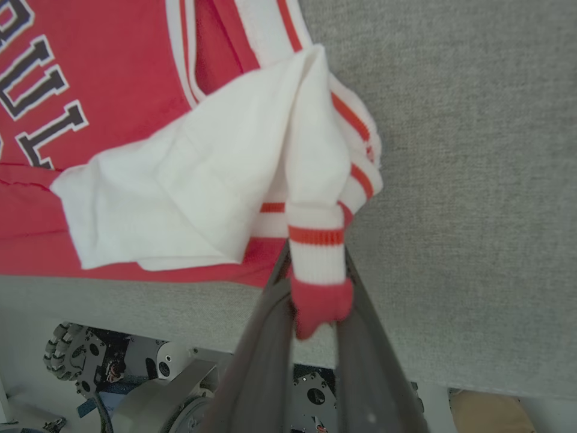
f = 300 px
the spot at pixel (411, 163) or the spot at pixel (166, 291) in front: The spot at pixel (411, 163)
the spot at pixel (73, 23) distance from viewpoint: 5.1 inches
range to the spot at pixel (264, 22): 4.4 inches
viewer distance to the spot at pixel (452, 92): 4.0 inches
which farther the spot at pixel (189, 59) or the spot at pixel (49, 63): The spot at pixel (49, 63)
